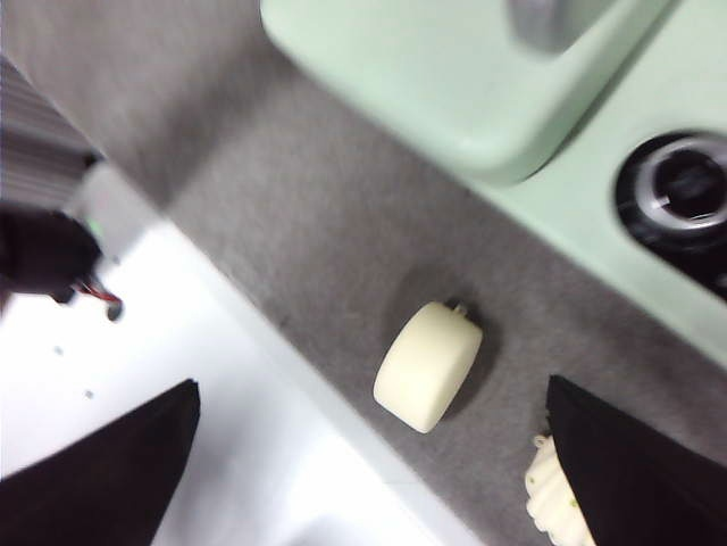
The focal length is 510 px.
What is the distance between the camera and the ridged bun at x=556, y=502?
around 23 cm

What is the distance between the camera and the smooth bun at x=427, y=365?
around 25 cm

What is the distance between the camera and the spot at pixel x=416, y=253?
around 30 cm

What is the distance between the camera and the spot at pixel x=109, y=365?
around 40 cm

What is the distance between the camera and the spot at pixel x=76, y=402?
around 41 cm

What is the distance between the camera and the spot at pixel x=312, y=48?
around 24 cm

